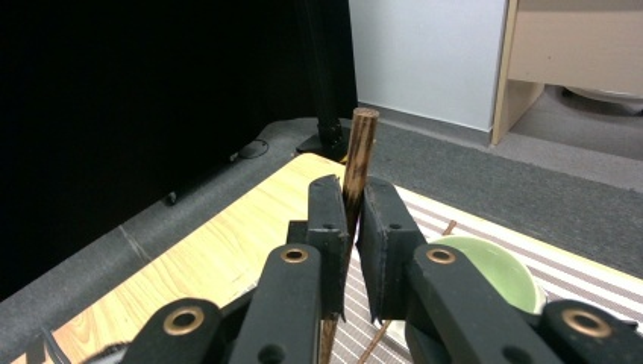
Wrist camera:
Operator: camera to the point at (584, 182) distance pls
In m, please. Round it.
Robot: 1.24 m
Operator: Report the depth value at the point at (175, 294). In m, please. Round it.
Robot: 0.47 m
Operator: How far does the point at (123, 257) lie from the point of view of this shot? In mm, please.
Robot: 1399 mm
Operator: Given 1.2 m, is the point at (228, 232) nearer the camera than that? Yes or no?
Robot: yes
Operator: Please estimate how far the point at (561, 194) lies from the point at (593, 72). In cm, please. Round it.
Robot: 44 cm
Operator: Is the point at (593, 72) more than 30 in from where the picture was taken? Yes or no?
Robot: yes
